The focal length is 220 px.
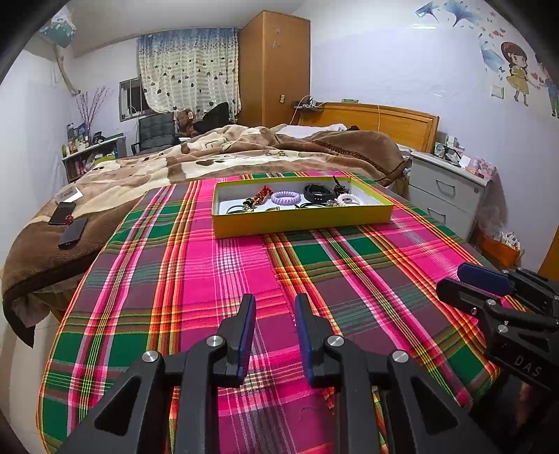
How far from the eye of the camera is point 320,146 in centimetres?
108.9

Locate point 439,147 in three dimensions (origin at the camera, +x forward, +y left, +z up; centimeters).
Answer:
(89.5, -95.4, 56.8)

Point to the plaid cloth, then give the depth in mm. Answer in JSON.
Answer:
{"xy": [245, 279], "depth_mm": 213}

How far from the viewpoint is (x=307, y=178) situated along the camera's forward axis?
16.30 inches

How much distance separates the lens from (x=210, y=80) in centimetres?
200.5

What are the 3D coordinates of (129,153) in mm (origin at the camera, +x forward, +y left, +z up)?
(1905, 1718, 1054)

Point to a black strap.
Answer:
(317, 192)

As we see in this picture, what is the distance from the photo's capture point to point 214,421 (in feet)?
0.146

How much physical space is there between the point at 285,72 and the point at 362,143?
1490mm

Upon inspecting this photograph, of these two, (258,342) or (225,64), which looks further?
(225,64)

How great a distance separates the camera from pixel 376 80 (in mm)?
1177

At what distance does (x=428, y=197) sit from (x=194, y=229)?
38.90 inches

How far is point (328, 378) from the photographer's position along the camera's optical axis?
0.215 feet

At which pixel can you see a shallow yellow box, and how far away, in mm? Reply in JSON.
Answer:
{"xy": [300, 219], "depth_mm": 286}

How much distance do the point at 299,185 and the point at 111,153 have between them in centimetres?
235.9

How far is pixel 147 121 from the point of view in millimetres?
1867

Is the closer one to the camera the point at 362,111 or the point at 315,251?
the point at 315,251

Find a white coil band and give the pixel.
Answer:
(349, 200)

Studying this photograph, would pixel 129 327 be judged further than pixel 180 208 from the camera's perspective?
No

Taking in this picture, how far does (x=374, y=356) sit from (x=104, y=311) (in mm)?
232

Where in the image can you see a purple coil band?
(285,197)

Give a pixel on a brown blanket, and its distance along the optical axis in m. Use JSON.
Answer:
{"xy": [210, 154], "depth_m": 1.092}

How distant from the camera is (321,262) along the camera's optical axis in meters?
0.240
